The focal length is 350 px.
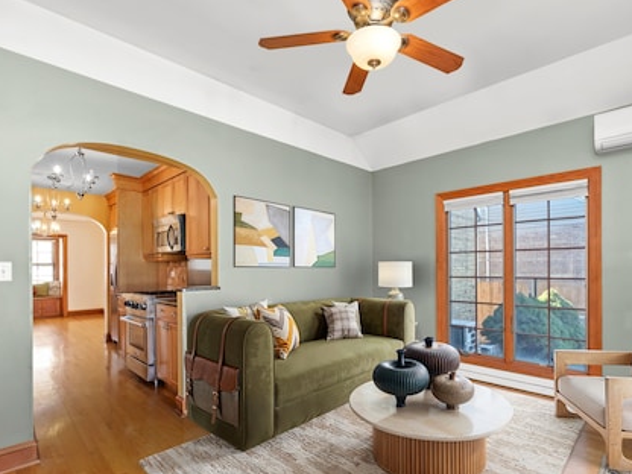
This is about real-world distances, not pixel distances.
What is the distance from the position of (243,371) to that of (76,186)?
574 cm

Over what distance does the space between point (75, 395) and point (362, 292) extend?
322cm

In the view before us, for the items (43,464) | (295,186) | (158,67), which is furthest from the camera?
(295,186)

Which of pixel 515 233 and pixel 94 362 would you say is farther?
pixel 94 362

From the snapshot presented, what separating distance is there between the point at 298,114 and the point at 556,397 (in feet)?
12.0

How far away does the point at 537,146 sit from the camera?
3.31 meters

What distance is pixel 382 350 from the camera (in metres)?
3.24

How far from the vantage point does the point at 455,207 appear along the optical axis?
3.99 meters

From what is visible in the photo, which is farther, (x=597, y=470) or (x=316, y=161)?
(x=316, y=161)

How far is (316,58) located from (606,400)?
311 centimetres

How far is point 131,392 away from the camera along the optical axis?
3.65 meters

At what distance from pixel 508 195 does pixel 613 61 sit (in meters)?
1.32

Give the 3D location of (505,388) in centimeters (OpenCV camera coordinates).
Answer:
(195, 155, 328)

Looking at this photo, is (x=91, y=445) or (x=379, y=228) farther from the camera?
(x=379, y=228)

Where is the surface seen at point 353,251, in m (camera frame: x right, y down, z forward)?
(0.52, 0.21, 4.56)

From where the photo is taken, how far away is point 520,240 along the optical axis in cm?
344

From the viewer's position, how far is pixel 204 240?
4.10 meters

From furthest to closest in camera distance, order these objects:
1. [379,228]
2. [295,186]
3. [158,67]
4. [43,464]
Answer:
[379,228], [295,186], [158,67], [43,464]

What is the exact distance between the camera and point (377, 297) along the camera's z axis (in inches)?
185

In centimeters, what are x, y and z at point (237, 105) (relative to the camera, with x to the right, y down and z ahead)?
(-70, -122, 358)

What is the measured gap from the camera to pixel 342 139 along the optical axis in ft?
14.9

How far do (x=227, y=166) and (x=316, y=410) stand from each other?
233 centimetres

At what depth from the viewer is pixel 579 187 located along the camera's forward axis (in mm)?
3048
